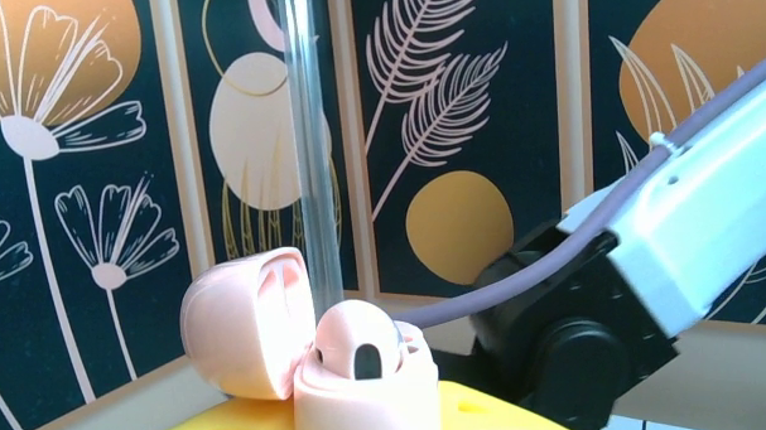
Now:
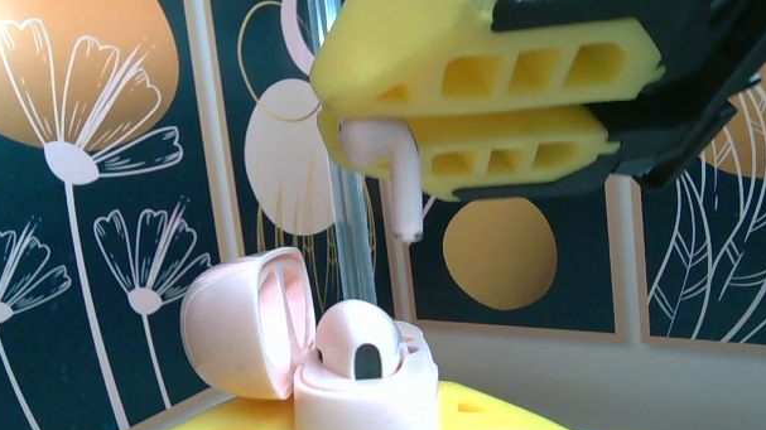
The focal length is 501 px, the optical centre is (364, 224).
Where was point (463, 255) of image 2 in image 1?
[426, 231]
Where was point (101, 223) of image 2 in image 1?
[63, 199]
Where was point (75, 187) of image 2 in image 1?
[34, 162]
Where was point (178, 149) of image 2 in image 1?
[141, 124]
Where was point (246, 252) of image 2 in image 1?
[211, 228]
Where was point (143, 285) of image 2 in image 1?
[107, 260]
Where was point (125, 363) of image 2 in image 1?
[90, 337]
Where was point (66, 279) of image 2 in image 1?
[27, 255]
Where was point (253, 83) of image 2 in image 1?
[218, 57]
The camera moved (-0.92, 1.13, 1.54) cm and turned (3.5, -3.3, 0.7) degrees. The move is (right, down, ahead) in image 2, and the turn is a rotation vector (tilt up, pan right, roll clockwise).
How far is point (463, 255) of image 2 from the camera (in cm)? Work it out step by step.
Match in image 1: (426, 231)
Lens distortion: small
With the camera's turn undone = (426, 231) rotated by (-3.5, 3.3, -0.7) degrees = (456, 261)
Disparity in x = 456 - 463 = -7 px, too small to triangulate
Estimated depth ~ 78.5 cm
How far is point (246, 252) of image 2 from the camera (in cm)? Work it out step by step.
Match in image 1: (211, 228)
Lens distortion: small
With the camera's turn undone = (211, 228) rotated by (-3.5, 3.3, -0.7) degrees = (242, 260)
Disparity in y = 260 - 252 = 8 px, too small to triangulate
Estimated depth ~ 69.7 cm
